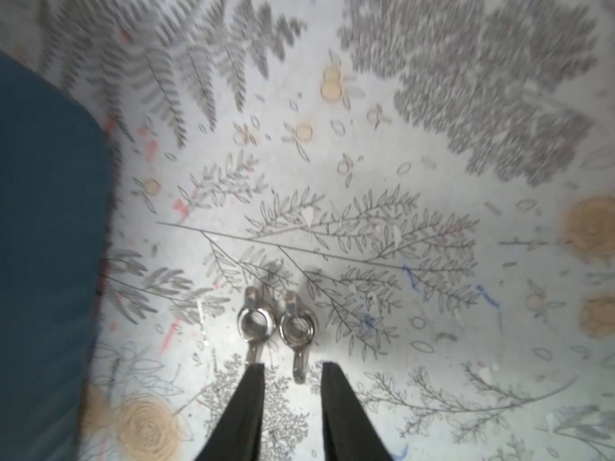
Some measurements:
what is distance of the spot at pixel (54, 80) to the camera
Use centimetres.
~13.8 centimetres
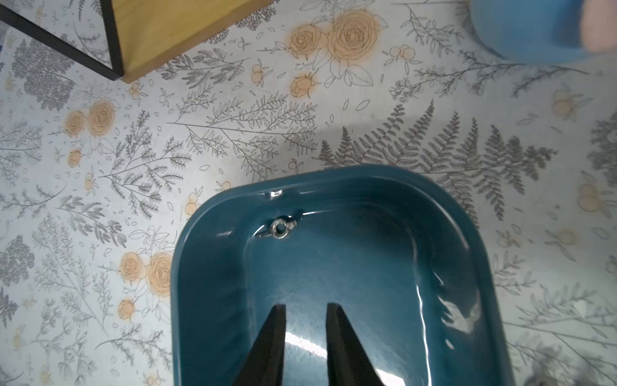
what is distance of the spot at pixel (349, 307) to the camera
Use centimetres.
~16.3 centimetres
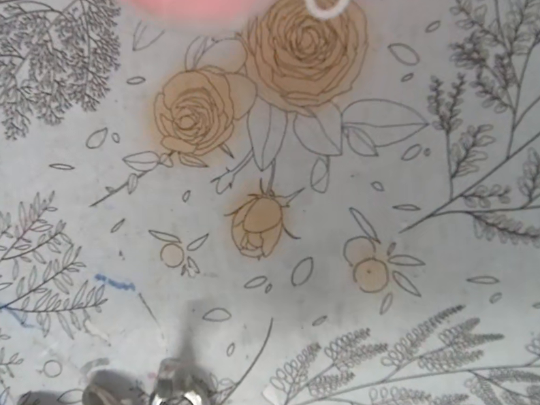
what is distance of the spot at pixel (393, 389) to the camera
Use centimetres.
~14.7 centimetres
